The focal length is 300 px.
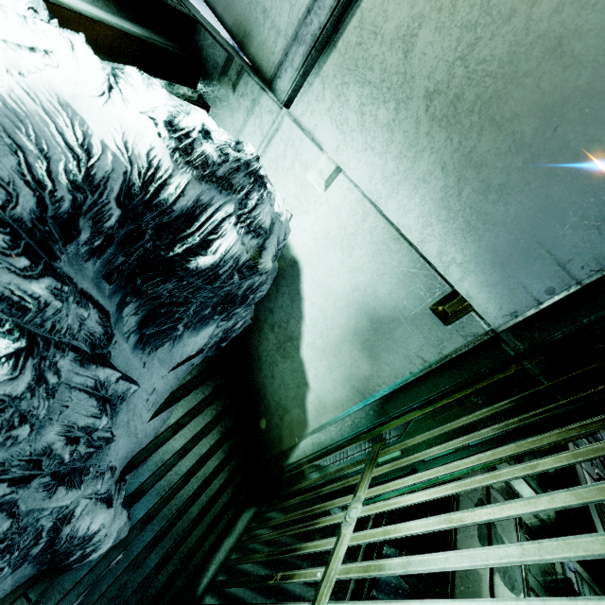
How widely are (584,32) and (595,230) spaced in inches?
27.9

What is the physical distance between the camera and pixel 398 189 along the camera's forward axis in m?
1.53

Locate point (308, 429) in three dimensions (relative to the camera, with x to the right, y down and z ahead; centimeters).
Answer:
(5, 103, 244)

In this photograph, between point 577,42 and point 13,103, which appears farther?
point 577,42

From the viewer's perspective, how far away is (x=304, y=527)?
194 centimetres

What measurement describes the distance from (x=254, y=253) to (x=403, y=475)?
1972 millimetres

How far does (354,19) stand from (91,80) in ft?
4.17

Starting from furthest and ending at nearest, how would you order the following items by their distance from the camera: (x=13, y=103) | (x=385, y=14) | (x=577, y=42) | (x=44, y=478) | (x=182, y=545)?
(x=182, y=545) → (x=385, y=14) → (x=577, y=42) → (x=44, y=478) → (x=13, y=103)

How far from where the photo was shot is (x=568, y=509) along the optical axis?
5.84 m

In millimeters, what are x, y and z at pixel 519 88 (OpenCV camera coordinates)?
(861, -850, 1200)

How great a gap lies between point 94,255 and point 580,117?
1776mm

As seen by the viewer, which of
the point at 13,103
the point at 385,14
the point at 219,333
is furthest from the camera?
the point at 219,333

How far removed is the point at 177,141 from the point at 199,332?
127cm

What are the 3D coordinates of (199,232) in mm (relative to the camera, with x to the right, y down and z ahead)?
(-348, -239, 1025)

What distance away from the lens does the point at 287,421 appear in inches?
99.5

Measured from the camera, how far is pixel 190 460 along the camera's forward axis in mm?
2156

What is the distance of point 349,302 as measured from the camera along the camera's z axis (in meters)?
1.88

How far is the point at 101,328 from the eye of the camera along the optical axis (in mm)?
969

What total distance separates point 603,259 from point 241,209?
1483 mm

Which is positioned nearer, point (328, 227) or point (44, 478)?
point (44, 478)

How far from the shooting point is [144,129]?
786mm

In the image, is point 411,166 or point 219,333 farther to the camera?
point 219,333

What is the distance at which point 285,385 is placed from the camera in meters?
2.40
